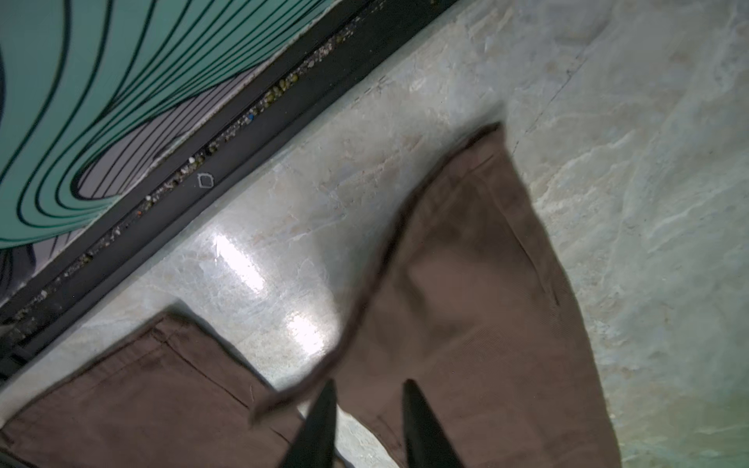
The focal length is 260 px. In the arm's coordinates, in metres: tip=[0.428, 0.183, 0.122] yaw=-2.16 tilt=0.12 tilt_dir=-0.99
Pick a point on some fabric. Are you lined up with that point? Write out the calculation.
Fabric: pixel (474, 348)
Going straight down, the gripper lands at: (359, 258)
Gap right in the picture: about 0.099 m
Gap up in the picture: about -0.081 m
Picture right, in the arm's axes = (cos(yaw), sin(yaw)) = (cos(-2.16), sin(-2.16)) = (-0.556, -0.831)
Picture up, in the arm's axes = (-sin(yaw), cos(yaw)) = (0.831, -0.556)
Move = gap right * picture right + gap up * picture up = 0.099 * (-0.556, -0.831) + (-0.081) * (0.831, -0.556) = (-0.122, -0.037) m
Target = tip + move = (0.428, 0.183) + (-0.122, -0.037) = (0.306, 0.146) m
Length of the move = sqrt((-0.122)^2 + (-0.037)^2) = 0.127 m
Lined up (within 0.02 m)? 0.127 >= 0.02, so no
